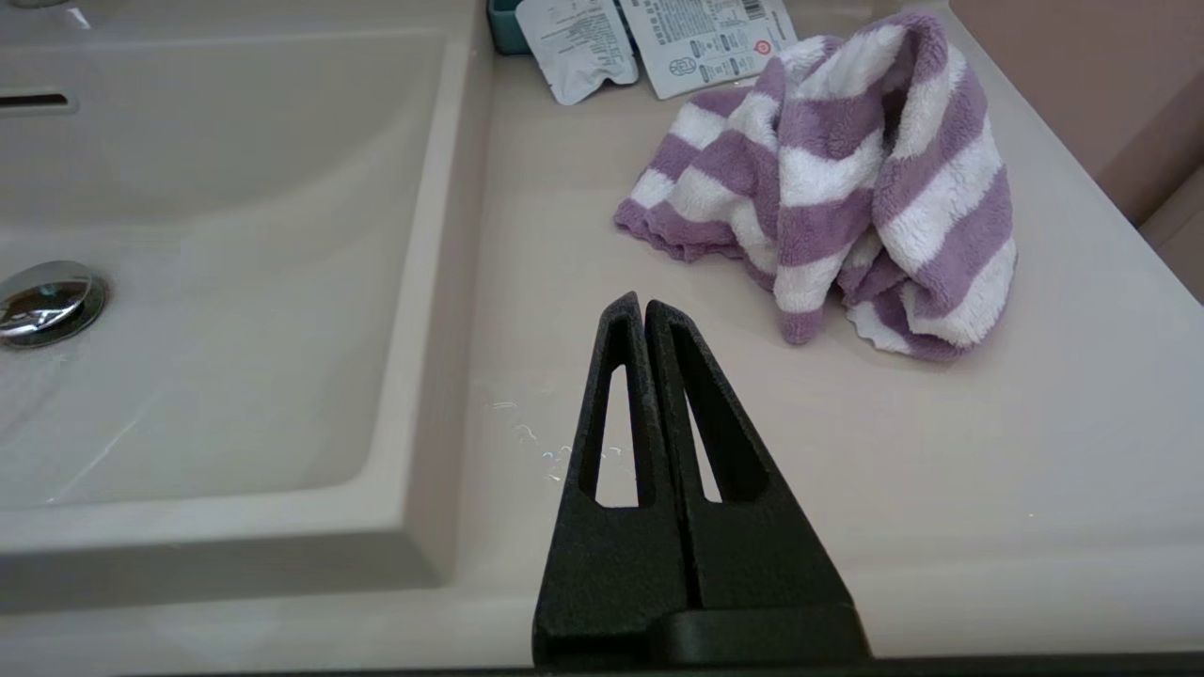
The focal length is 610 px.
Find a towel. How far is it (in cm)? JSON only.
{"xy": [827, 180], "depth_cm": 26.4}
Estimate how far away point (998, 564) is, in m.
0.233
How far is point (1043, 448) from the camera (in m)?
0.262
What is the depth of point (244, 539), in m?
0.209
